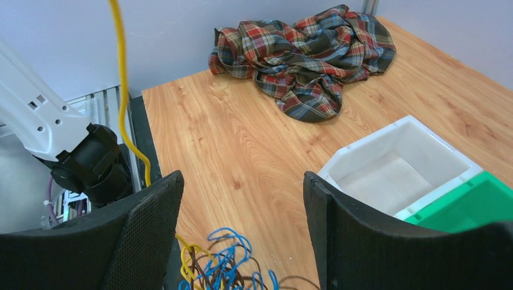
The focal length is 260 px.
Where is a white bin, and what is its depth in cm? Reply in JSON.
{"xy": [400, 167], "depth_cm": 43.4}
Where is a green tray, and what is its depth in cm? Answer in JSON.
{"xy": [476, 205], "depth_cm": 35.1}
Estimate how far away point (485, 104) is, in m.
0.51
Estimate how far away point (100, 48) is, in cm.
57.0
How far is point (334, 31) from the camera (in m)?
0.55
